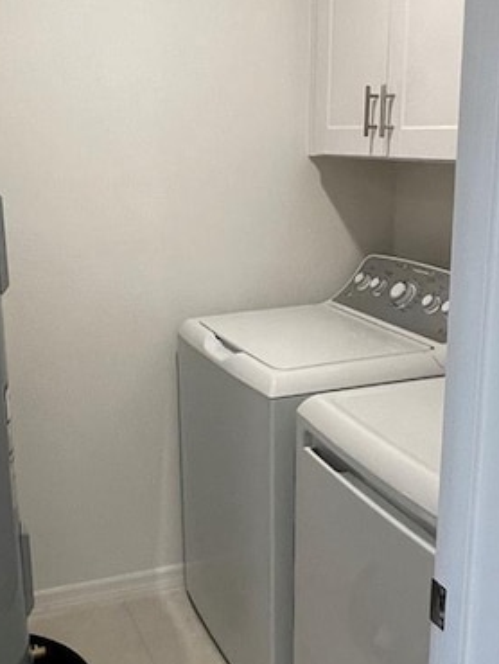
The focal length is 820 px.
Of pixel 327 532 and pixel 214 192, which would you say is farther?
pixel 214 192

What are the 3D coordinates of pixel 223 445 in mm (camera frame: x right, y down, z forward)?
(-73, 300, 2158)

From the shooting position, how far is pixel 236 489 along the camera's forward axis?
82.8 inches

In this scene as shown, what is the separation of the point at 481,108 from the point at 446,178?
165 centimetres

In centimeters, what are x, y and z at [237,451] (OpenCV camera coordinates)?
(-3, 30, 206)

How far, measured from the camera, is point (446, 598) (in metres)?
0.93

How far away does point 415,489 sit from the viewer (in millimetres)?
1360

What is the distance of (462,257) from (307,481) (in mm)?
959

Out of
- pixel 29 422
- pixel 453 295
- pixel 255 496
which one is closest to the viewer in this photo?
pixel 453 295

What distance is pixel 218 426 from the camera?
2.19m

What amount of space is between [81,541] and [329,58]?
63.3 inches

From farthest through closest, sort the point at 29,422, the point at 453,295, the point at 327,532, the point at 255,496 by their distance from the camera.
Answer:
1. the point at 29,422
2. the point at 255,496
3. the point at 327,532
4. the point at 453,295

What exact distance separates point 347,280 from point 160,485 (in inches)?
34.6

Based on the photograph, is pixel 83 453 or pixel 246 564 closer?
pixel 246 564

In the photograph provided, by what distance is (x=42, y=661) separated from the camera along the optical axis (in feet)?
7.29

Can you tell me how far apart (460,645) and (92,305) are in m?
1.65

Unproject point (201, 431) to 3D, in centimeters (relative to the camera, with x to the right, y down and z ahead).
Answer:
(-14, 28, 232)

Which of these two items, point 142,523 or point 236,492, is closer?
point 236,492

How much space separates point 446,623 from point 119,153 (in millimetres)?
1707

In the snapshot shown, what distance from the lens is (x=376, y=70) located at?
84.9 inches

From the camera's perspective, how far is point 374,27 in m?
2.15

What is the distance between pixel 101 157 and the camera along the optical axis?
2292mm

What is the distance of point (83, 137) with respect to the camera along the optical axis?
2.26 meters
